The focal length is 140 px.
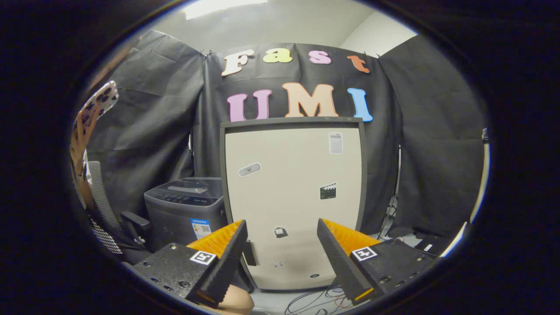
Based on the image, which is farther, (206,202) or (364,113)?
(364,113)

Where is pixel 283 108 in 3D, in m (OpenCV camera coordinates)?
(0.002, -0.363, 0.778)

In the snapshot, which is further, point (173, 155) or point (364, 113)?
point (364, 113)

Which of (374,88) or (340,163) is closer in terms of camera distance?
(340,163)

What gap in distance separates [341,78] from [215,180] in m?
1.06

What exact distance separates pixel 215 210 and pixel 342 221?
0.34 metres

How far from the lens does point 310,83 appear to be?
2.500 feet

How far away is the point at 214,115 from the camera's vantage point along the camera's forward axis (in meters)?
0.80

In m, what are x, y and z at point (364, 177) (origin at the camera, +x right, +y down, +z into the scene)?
(0.196, 0.040, 0.304)

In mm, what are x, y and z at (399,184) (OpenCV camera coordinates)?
(835, 174, 767)

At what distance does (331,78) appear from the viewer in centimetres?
76.1

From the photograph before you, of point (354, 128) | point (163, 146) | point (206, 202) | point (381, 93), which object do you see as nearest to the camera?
point (354, 128)

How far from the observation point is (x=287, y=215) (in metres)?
0.31

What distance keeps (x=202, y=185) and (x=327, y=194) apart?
494mm

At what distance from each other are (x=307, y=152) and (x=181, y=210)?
40.2cm

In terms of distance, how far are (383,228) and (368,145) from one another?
0.77 meters

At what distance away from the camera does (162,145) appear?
1.887ft

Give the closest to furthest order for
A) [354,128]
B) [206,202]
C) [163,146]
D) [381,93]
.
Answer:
1. [354,128]
2. [206,202]
3. [163,146]
4. [381,93]

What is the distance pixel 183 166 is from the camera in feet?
2.35

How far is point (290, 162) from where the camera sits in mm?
301

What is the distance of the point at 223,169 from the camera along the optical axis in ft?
1.02

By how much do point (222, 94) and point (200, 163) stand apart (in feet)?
1.76

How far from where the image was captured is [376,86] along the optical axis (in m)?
0.74
